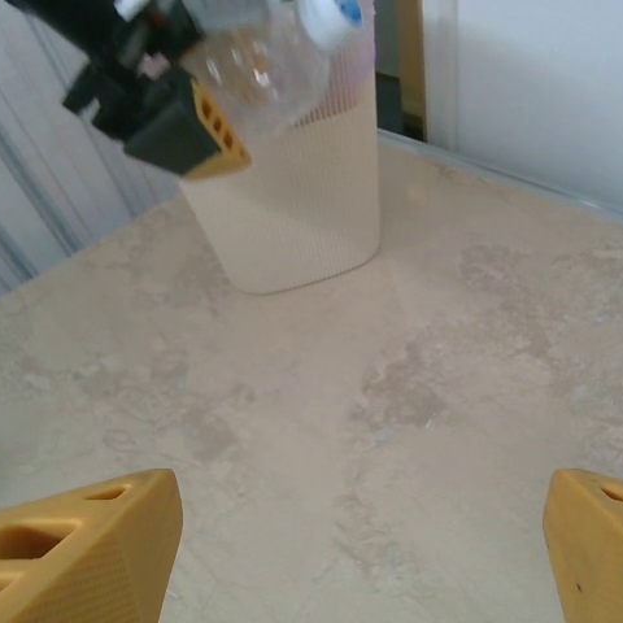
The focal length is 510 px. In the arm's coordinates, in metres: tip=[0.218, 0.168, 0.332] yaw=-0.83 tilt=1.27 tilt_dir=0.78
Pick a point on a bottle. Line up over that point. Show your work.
Bottle: pixel (265, 65)
Going straight down, the gripper lands: below the picture
Error right in the picture ≈ -0.068 m
Error up in the picture ≈ 0.296 m
Picture right, in the arm's axes = (cos(yaw), sin(yaw)) = (cos(-0.83), sin(-0.83)) = (0.675, -0.738)
Picture up, in the arm's axes = (-sin(yaw), cos(yaw)) = (0.738, 0.675)
Move = error right × picture right + error up × picture up = -0.068 × (0.675, -0.738) + 0.296 × (0.738, 0.675) = (0.173, 0.250) m
Target = tip + move = (0.218, 0.168) + (0.173, 0.250) = (0.391, 0.418) m
Distance to move = √(0.173² + 0.250²) = 0.304 m
Lined up to begin with (within 0.02 m)? 0.304 ≥ 0.02, so no
